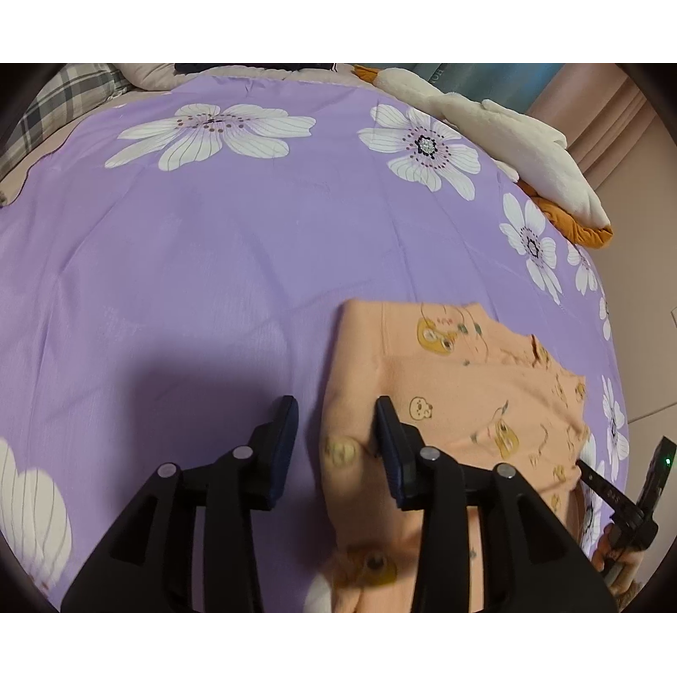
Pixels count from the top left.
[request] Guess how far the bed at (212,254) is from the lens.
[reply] 13.3 cm
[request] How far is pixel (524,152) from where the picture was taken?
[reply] 36.0 cm
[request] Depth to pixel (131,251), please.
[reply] 11.2 cm
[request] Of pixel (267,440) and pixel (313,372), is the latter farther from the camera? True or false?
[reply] True
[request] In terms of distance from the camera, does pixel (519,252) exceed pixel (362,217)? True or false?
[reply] True
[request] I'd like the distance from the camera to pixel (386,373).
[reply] 13.3 cm
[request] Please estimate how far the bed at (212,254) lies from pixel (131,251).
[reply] 5.4 cm
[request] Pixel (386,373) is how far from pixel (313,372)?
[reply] 3.8 cm
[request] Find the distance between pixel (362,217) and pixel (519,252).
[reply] 32.4 cm
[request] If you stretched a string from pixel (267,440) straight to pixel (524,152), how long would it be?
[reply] 70.2 cm
